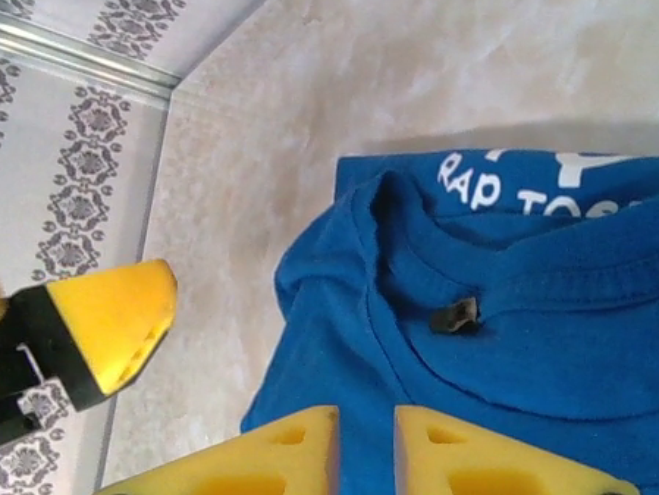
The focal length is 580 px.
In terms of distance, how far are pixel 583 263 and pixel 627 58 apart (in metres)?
0.084

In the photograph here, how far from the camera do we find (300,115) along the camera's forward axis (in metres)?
0.413

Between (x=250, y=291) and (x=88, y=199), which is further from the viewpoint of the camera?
(x=88, y=199)

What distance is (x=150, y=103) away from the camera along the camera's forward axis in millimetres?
791

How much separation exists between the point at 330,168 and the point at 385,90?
0.203 feet

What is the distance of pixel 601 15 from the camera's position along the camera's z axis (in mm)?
210

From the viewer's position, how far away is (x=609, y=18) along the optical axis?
0.207 meters

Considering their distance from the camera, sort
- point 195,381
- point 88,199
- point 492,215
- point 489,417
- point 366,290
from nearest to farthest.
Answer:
point 489,417 < point 492,215 < point 366,290 < point 195,381 < point 88,199

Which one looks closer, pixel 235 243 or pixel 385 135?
pixel 385 135

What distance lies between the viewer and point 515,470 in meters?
0.070

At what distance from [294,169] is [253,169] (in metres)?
0.072

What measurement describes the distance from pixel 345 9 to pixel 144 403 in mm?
419

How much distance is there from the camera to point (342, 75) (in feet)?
1.219

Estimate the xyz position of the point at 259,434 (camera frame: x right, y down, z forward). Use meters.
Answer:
(-0.010, 0.025, 0.081)

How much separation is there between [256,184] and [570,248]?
1.035ft

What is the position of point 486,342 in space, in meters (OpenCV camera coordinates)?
(0.052, 0.032, 0.190)

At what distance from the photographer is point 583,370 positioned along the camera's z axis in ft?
0.524

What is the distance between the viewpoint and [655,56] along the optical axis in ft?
0.619

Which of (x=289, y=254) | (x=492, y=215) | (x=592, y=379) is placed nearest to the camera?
(x=592, y=379)

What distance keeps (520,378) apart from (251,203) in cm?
31.4

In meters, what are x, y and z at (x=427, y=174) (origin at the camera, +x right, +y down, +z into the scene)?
(0.043, -0.032, 0.248)

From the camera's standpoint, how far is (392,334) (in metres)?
0.229

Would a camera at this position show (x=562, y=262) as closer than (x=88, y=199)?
Yes
